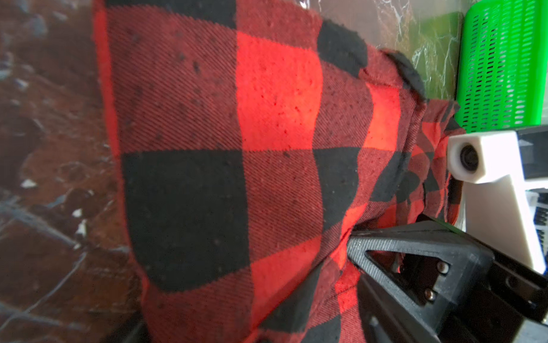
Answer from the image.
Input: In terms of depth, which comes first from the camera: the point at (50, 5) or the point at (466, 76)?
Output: point at (50, 5)
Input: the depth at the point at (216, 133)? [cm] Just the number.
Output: 7.0
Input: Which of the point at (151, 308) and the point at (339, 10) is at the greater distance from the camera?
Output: point at (339, 10)
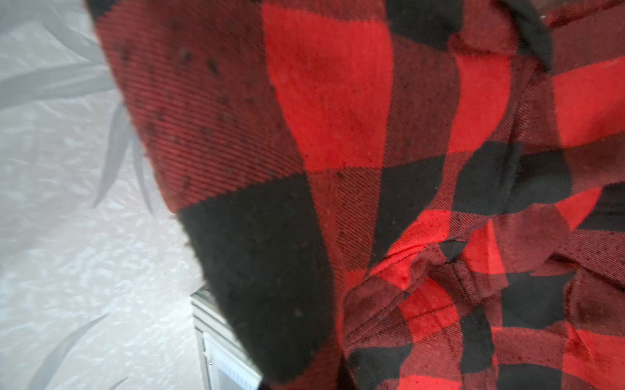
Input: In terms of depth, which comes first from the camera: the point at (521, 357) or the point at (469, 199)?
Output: point at (469, 199)
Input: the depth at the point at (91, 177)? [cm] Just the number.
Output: 29.9
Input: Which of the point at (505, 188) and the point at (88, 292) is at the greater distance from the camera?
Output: point at (88, 292)
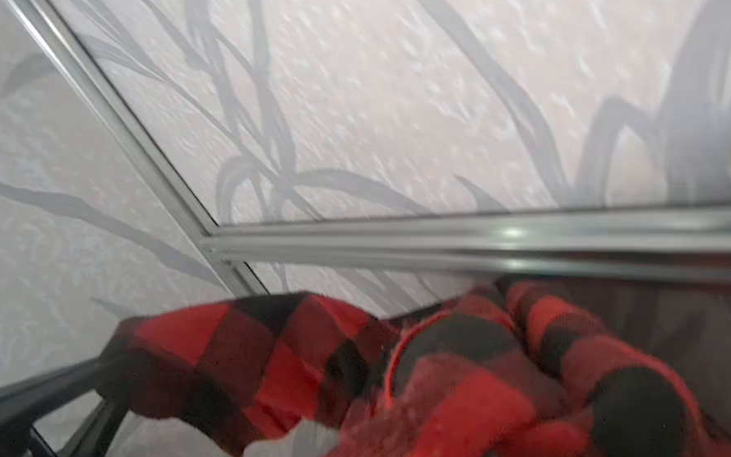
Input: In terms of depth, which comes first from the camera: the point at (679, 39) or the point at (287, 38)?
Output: point at (679, 39)
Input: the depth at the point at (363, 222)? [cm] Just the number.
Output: 54.7
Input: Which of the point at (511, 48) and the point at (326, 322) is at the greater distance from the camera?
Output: point at (326, 322)
